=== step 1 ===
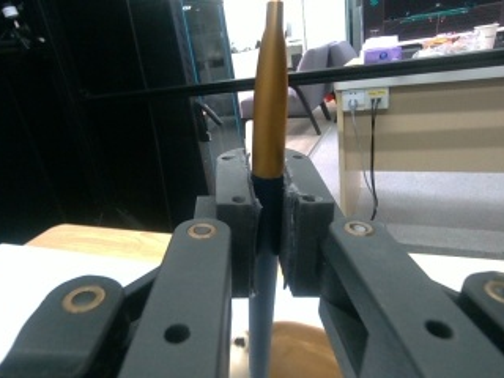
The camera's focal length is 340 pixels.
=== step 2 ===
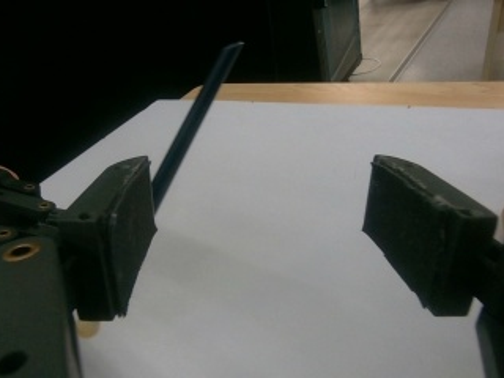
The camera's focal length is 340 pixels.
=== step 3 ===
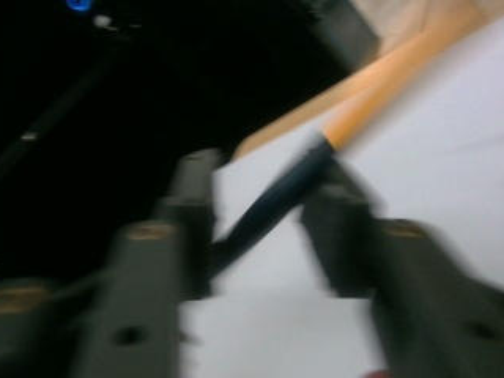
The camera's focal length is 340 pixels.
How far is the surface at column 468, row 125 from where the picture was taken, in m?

0.26 m.

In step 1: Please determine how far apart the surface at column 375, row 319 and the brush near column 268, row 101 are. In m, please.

0.06 m.

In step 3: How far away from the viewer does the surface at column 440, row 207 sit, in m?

0.23 m.

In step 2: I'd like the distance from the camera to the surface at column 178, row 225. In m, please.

0.31 m.

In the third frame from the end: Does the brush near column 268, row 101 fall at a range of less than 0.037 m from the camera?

No.

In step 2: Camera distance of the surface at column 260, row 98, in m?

0.52 m.

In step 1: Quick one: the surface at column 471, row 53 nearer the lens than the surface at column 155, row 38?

Yes.

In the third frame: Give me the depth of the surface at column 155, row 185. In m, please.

1.31 m.

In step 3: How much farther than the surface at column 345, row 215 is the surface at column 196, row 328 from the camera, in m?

0.27 m.

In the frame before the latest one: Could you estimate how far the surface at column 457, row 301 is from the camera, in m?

0.08 m.

